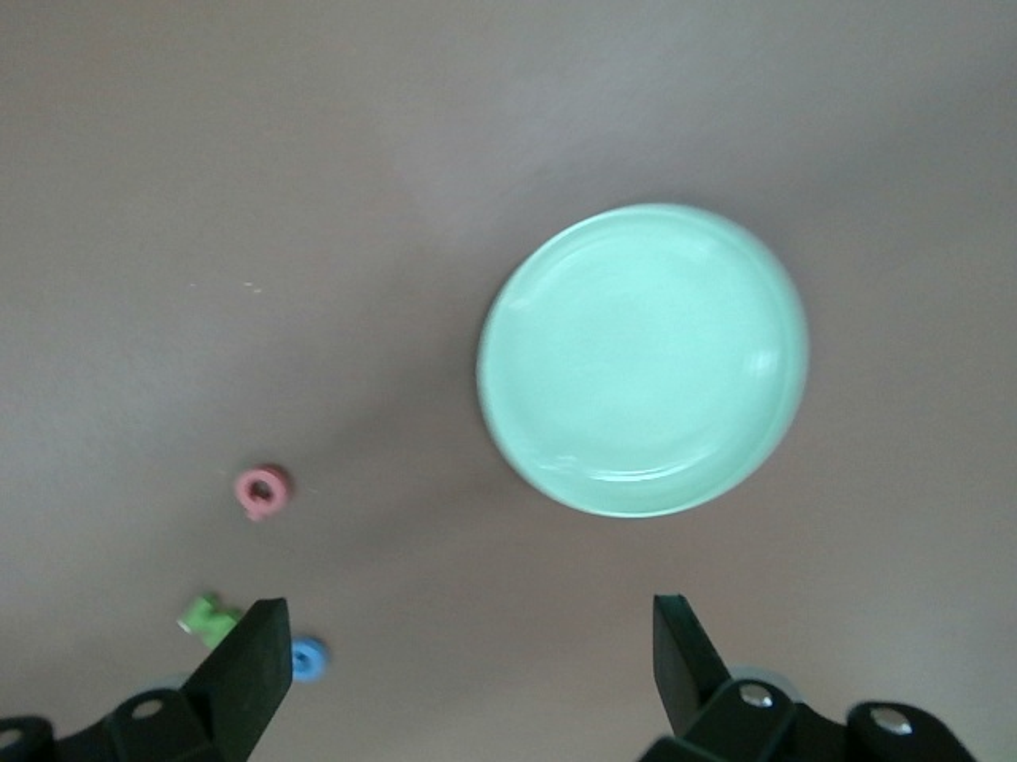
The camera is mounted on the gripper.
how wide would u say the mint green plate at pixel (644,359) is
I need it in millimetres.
204mm
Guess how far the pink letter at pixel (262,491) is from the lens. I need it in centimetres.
42.6cm
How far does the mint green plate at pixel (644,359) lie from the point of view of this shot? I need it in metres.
0.400m
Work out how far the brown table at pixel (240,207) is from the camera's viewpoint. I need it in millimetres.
375mm
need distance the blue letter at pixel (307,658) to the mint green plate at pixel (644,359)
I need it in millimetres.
330mm
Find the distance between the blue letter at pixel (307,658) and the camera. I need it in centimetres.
45.6cm
